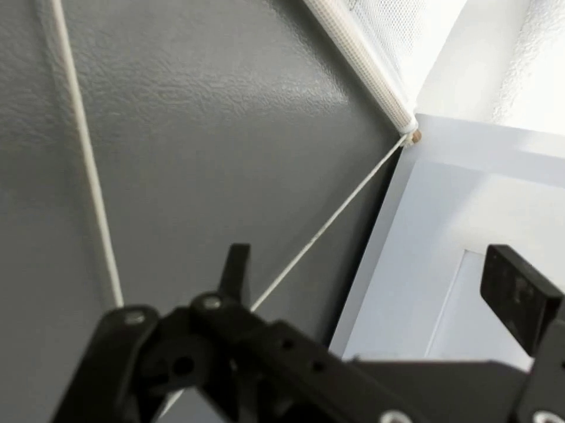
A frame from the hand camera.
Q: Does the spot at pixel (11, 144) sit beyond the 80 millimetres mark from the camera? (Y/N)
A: Y
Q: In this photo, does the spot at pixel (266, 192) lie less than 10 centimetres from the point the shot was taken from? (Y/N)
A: N
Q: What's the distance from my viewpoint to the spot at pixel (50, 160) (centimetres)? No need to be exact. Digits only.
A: 16
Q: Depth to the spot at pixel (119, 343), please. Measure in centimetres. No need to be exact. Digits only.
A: 10
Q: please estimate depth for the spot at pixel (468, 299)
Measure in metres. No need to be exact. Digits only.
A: 0.30
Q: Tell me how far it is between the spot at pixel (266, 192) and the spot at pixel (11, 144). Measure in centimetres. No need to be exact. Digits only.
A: 13
